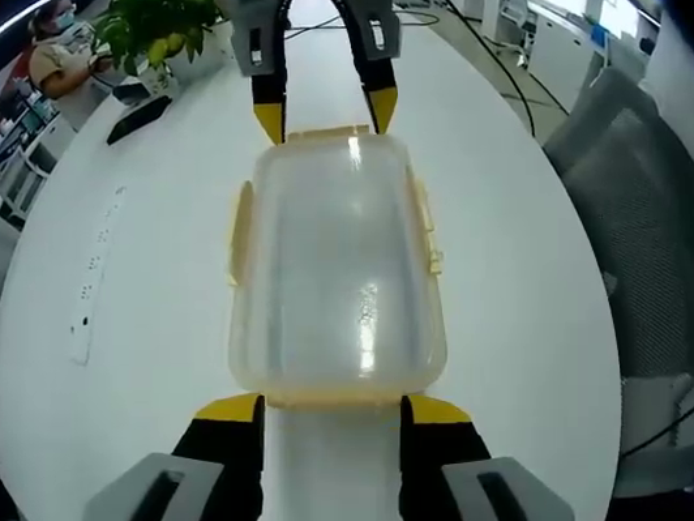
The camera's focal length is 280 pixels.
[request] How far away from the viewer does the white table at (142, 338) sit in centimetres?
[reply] 20 cm
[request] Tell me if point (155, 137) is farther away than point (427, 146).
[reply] yep
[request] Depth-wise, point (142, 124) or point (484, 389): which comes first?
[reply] point (484, 389)
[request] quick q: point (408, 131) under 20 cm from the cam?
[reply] nope
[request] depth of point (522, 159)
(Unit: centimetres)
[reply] 26 cm
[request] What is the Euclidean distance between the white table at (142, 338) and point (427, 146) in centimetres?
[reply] 35 cm
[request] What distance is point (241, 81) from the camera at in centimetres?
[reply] 40 cm
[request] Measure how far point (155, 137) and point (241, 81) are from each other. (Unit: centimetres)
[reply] 19 cm
